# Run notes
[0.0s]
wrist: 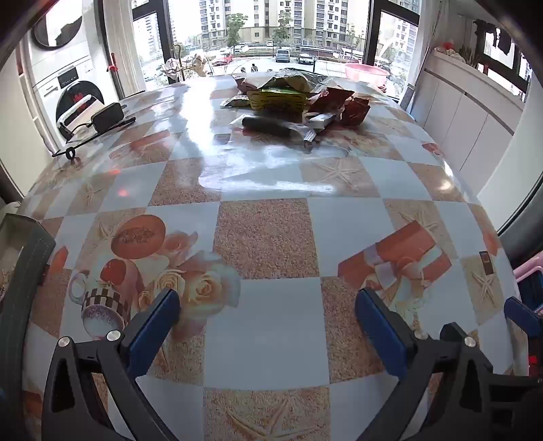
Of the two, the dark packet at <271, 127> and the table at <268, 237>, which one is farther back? dark packet
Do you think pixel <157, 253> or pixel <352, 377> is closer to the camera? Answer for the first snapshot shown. pixel <352, 377>
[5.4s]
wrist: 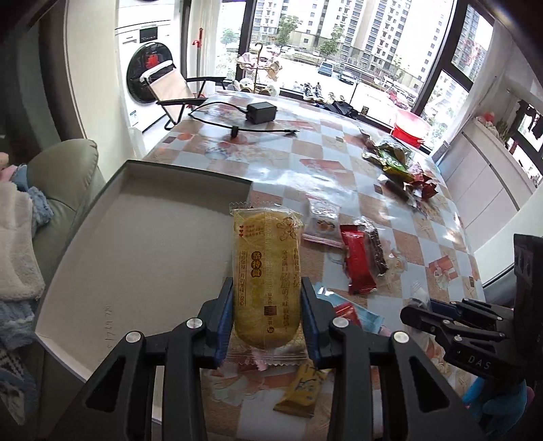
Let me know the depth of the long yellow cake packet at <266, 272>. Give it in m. 0.108
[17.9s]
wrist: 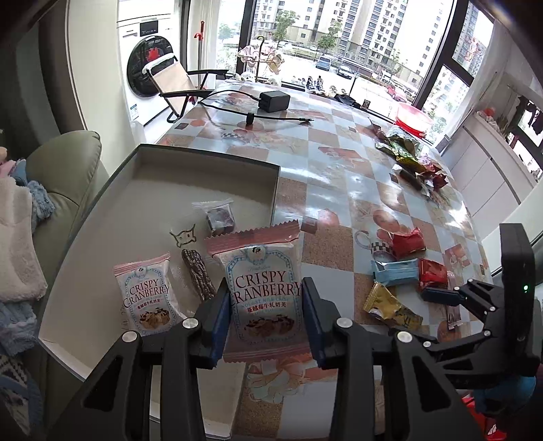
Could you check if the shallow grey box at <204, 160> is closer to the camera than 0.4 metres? Yes
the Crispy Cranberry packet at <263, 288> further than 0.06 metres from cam Yes
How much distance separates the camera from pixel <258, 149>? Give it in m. 0.322
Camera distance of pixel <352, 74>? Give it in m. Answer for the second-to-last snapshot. 2.007
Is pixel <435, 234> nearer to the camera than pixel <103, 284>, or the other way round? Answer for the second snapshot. pixel <103, 284>
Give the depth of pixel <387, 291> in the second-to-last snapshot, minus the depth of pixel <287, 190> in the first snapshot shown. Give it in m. 0.082
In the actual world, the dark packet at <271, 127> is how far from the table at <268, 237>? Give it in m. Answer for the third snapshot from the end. 0.134
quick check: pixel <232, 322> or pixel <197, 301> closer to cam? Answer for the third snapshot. pixel <232, 322>
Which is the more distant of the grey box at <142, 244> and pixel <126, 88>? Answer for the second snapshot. pixel <126, 88>
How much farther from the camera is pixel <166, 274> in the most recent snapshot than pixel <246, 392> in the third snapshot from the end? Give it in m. 0.070
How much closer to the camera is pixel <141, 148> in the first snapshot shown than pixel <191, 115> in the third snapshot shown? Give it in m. 0.153
